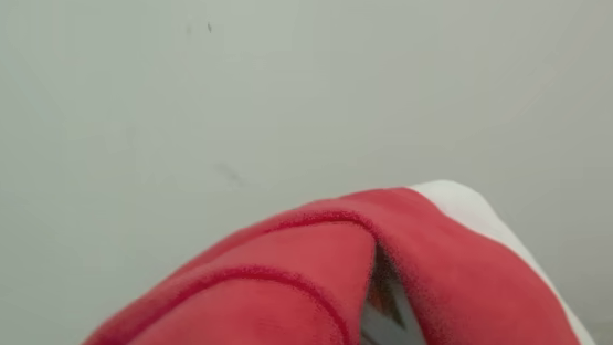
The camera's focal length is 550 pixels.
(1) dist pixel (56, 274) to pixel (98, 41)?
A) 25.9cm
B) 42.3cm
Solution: A)
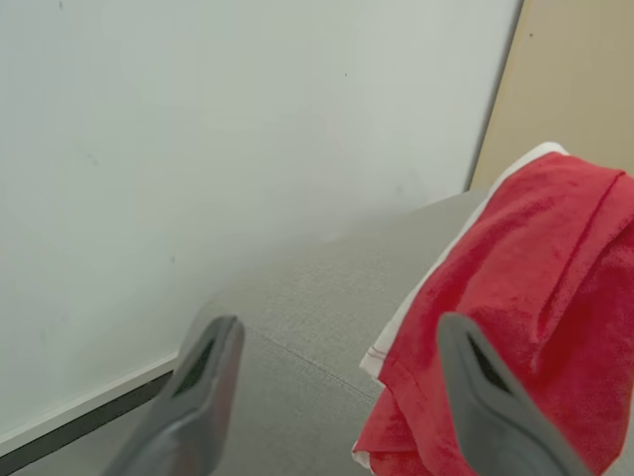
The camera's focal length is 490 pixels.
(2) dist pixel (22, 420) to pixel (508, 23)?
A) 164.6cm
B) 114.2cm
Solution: A)
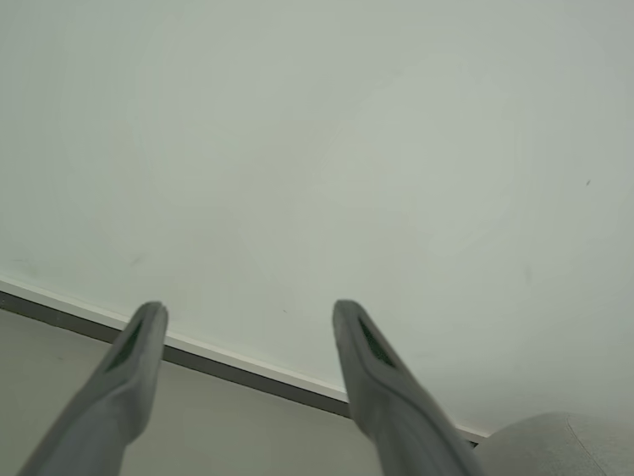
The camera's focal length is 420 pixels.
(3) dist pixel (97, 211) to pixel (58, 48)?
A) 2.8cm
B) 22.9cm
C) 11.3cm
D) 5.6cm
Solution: B)
